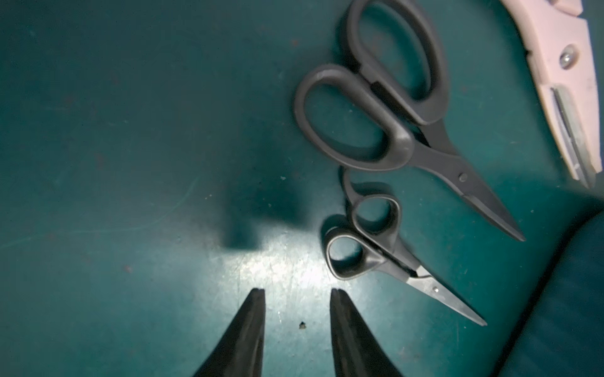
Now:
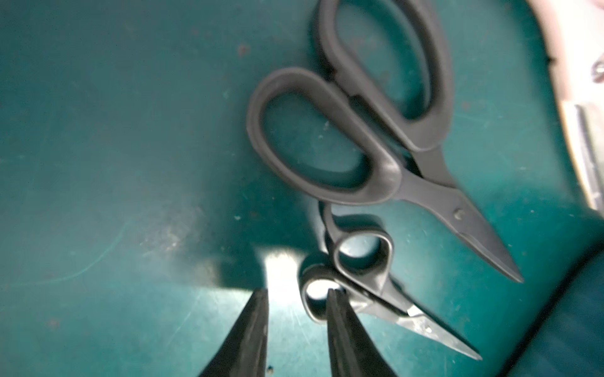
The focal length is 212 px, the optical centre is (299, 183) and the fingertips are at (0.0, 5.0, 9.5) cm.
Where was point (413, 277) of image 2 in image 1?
[423, 239]
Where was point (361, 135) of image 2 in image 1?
[380, 113]
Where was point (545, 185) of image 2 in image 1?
[533, 158]
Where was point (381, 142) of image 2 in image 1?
[396, 118]
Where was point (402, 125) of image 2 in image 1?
[411, 104]
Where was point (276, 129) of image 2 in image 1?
[316, 112]
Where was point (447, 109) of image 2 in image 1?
[445, 89]
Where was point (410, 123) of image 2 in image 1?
[417, 102]
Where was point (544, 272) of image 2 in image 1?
[539, 239]
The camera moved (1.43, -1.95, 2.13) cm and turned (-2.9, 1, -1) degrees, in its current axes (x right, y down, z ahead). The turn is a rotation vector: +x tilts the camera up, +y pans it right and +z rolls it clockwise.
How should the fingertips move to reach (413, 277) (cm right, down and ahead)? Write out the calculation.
In image 1: (423, 239)
Lens distortion: small
Without the rotation = (423, 239) rotated by (2.9, -1, 1) degrees = (416, 229)
Shift in y = 229 - 277 = -48 px
Pixels from centre = 229 - 183 = 46 px
Depth = (focal length * move down - pixels from centre * move ahead) / shift = (212 * (-1.95) - 46 * 2.13) / (-48) = (-413.4 - 97.98) / (-48) = -511.38 / (-48) = 10.7 cm
Right of the camera ~ 5.8 cm
Down from the camera ~ 4.4 cm
From the fingertips = (right, down, depth) - fingertips = (5.8, 4.4, 10.7) - (0.0, 5.0, 9.5) = (5.8, -0.6, 1.2) cm
Between the fingers? no
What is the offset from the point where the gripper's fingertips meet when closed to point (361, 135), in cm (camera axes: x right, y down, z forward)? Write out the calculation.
In image 1: (380, 113)
Lens distortion: small, but non-square pixels can throw off triangulation
Depth by eye ~ 7.6 cm
Right of the camera = (x - centre x) * depth / focal length = (361 - 299) * 7.6 / 212 = 2.2 cm
Down from the camera = (y - centre y) * depth / focal length = (135 - 183) * 7.6 / 212 = -1.7 cm
From the fingertips = (right, down, depth) - fingertips = (2.2, -1.7, 7.6) - (0.0, 5.0, 9.5) = (2.2, -6.7, -1.9) cm
Between the fingers? no
